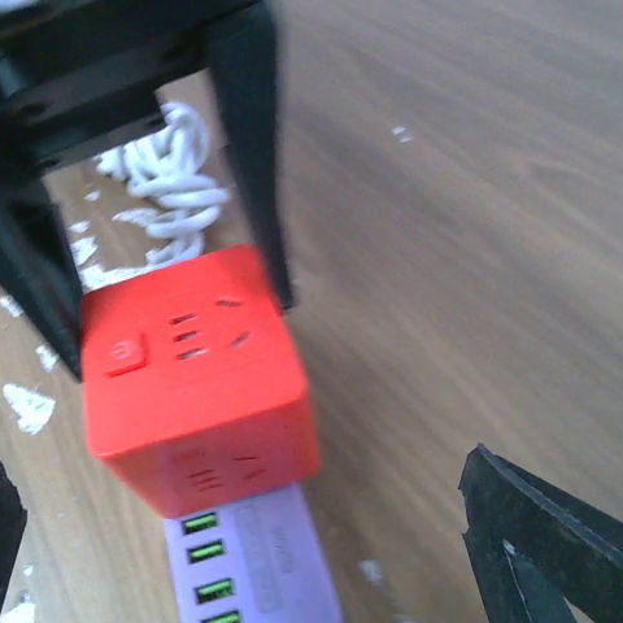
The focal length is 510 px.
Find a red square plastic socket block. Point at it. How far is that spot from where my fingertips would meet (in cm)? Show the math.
Where the fingertips would meet: at (242, 488), depth ≈ 9.6 cm
Red square plastic socket block: at (199, 412), depth ≈ 13.2 cm
Ahead = object depth - fingertip depth = 13.2 - 9.6 = 3.6 cm
Right of the fingertips ≈ -1.1 cm
Down from the fingertips ≈ -0.7 cm
Total distance = sqrt(ahead^2 + right^2 + down^2) = sqrt(3.6^2 + (-1.1)^2 + (-0.7)^2) = 3.8 cm
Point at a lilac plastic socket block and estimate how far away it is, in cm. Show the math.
Position in the image: (273, 565)
Edge pixels: (176, 593), (321, 552)
Size in pixels = sqrt((321 - 176)^2 + (593 - 552)^2) = 151 px
Physical size ≈ 4.9 cm
Distance = focal length * physical size / size in pixels = 510 * 4.9 / 151 = 16.5 cm
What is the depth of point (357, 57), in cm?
38.2
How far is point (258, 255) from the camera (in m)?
0.15
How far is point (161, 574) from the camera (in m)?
0.20
